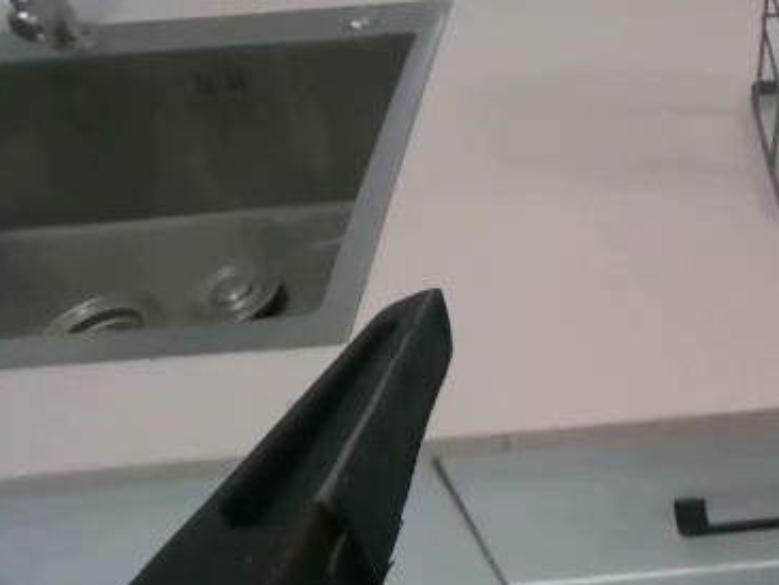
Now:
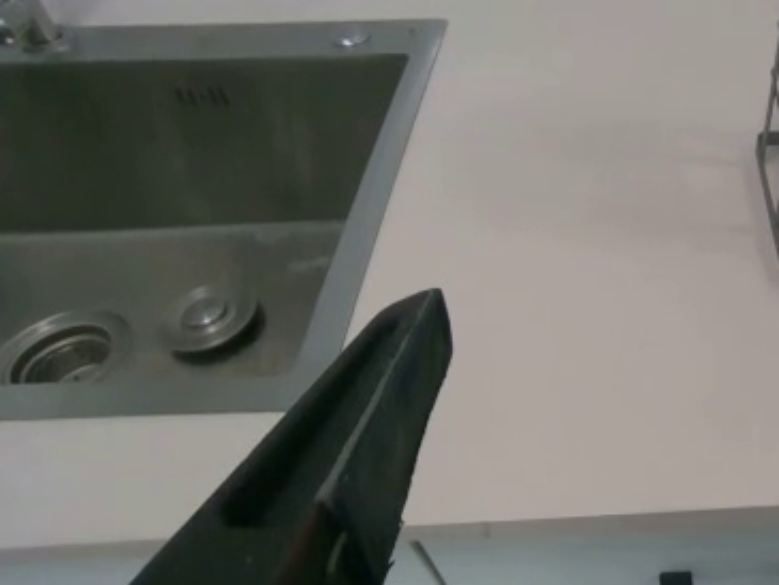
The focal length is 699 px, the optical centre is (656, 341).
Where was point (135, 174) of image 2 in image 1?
[160, 162]
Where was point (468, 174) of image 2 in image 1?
[475, 133]
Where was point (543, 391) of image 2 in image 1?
[553, 318]
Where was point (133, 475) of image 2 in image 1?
[175, 407]
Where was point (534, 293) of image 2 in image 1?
[542, 234]
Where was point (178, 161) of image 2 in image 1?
[199, 148]
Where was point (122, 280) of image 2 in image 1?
[151, 265]
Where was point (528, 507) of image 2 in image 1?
[543, 418]
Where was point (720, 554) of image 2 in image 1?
[731, 476]
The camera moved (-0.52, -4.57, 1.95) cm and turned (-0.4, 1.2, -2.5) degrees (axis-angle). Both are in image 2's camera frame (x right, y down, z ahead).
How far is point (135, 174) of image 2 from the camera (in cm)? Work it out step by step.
Match in image 1: (160, 162)
Lens distortion: small
Without the rotation = (160, 162) rotated by (0.4, -1.2, 2.5) degrees = (145, 132)
Disparity in y = 132 − 174 = -42 px
Pixels from centre = 132 − 341 = -209 px
Depth = (focal length × move down − pixels from centre × move ahead) ÷ disparity = (699 × (-4.57) − (-209) × 1.95) ÷ (-42) = (-3194.43 − (-407.55)) ÷ (-42) = -2786.88 ÷ (-42) = 66.4 cm
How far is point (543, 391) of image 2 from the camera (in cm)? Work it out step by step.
Match in image 1: (553, 318)
Lens distortion: small
Without the rotation = (553, 318) rotated by (0.4, -1.2, 2.5) degrees = (539, 308)
Disparity in y = 308 − 391 = -83 px
Pixels from centre = 308 − 341 = -33 px
Depth = (focal length × move down − pixels from centre × move ahead) ÷ disparity = (699 × (-4.57) − (-33) × 1.95) ÷ (-83) = (-3194.43 − (-64.35)) ÷ (-83) = -3130.08 ÷ (-83) = 37.7 cm
